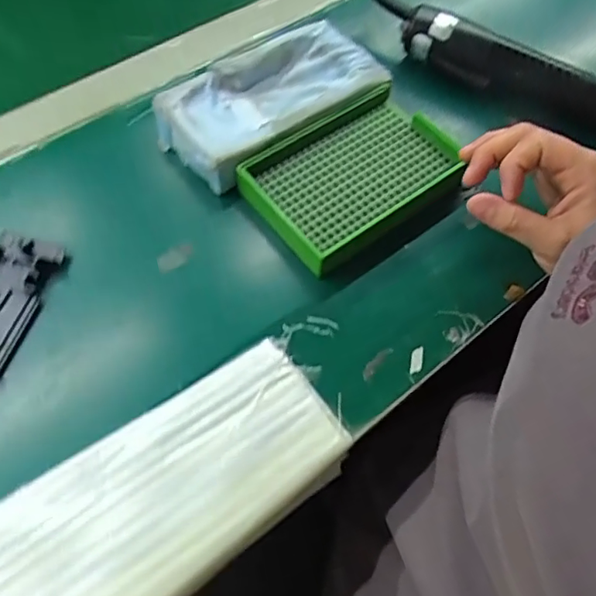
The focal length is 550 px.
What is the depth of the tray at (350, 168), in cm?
37.9
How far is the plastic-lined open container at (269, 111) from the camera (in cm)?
40.4
